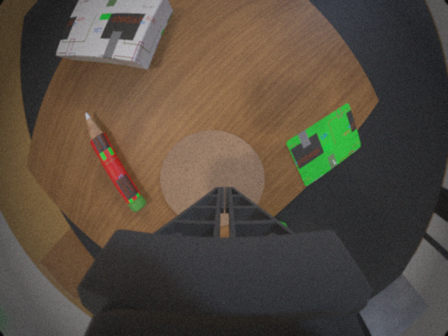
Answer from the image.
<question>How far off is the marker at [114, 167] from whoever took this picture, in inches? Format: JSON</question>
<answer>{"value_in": 5.2}</answer>
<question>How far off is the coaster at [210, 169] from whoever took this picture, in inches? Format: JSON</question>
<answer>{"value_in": 5.9}</answer>
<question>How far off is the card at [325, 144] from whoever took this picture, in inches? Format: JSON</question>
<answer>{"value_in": 5.9}</answer>
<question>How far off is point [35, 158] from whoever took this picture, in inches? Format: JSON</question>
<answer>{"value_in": 5.3}</answer>
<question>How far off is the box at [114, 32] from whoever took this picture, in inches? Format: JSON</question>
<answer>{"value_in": 3.2}</answer>
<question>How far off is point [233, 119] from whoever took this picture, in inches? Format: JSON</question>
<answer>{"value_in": 5.5}</answer>
